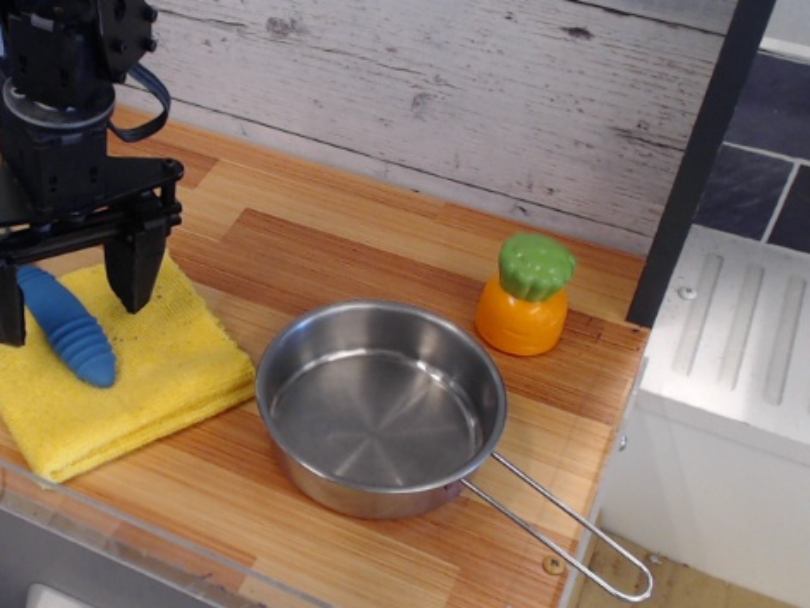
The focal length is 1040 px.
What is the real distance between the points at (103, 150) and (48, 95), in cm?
3.3
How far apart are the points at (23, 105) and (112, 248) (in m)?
0.101
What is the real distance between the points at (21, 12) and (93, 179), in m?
0.072
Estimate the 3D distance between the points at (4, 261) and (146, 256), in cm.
6.2
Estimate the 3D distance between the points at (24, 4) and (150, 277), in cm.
13.3
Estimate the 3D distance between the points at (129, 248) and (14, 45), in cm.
10.6
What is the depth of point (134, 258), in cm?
43.5
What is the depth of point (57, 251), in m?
0.421
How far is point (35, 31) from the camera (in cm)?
35.1
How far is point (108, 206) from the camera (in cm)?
43.3
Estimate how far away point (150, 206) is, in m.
0.429
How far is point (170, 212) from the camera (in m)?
0.439
